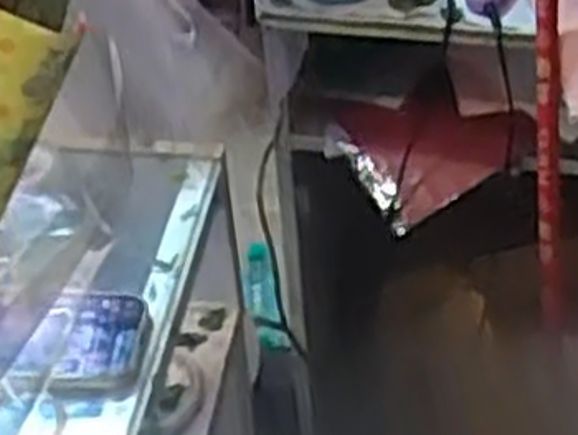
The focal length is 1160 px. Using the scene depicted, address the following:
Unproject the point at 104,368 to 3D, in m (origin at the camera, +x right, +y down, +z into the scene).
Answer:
(-0.114, 0.094, 0.755)

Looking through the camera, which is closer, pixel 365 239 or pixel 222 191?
pixel 222 191

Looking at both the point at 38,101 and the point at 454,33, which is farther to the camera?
the point at 454,33

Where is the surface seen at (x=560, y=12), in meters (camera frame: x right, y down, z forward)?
(0.256, -0.193, 1.072)

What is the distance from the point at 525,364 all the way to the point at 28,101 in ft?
3.605

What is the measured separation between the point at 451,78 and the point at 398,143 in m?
0.109

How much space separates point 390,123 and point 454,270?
37.3 cm

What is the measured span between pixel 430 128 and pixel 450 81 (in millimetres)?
63

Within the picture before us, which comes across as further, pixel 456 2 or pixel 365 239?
pixel 365 239

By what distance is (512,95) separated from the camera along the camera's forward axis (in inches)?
46.61

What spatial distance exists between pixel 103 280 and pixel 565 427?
30.70 inches

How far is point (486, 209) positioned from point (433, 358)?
0.229 metres

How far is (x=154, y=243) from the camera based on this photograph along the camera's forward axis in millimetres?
846

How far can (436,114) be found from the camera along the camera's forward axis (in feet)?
4.047

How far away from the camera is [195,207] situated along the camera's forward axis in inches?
34.42

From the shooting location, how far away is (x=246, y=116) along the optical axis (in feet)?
5.962

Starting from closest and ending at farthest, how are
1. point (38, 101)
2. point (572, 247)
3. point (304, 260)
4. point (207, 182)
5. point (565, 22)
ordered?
point (38, 101) → point (207, 182) → point (565, 22) → point (572, 247) → point (304, 260)

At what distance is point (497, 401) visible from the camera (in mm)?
1382

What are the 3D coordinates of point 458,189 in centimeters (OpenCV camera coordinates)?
(17.4, -2.9, 118.8)

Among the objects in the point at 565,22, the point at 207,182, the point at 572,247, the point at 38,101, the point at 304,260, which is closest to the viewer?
the point at 38,101

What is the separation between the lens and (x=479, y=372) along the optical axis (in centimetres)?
136.5

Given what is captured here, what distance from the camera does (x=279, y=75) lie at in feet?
3.981

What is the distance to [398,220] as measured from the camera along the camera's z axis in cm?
120.2
